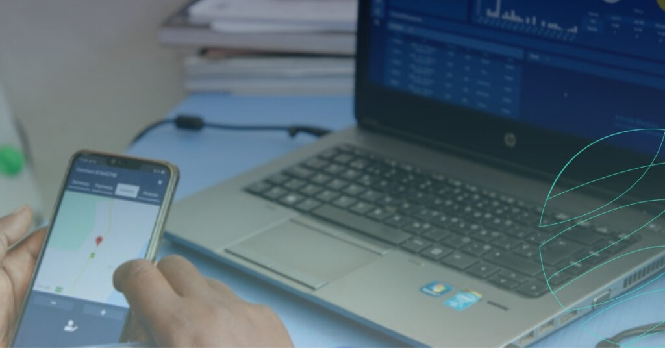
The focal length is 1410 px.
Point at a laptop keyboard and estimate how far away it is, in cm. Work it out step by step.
Location: (440, 219)
Edges: (246, 187), (605, 260)
Size in the image = √((605 - 246)² + (260 - 187)²) = 366 px
True size ≈ 29.4 cm
Distance from the camera = focal length · true size / size in the image = 1410 · 29.4 / 366 = 113.3 cm
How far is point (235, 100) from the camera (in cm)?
151.0
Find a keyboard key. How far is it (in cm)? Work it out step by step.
Location: (362, 224)
Edges: (315, 209), (406, 239)
Size in the image = √((406 - 315)² + (239 - 209)²) = 96 px
True size ≈ 7.6 cm
Distance from the camera = focal length · true size / size in the image = 1410 · 7.6 / 96 = 111.6 cm
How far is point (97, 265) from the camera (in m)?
1.04
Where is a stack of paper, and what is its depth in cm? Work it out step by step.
Location: (271, 76)
Edges: (186, 74), (352, 76)
Size in the image = √((352 - 186)² + (76 - 74)²) = 166 px
True size ≈ 17.9 cm
Distance from the camera = focal length · true size / size in the image = 1410 · 17.9 / 166 = 152.0 cm
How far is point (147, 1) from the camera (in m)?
1.69
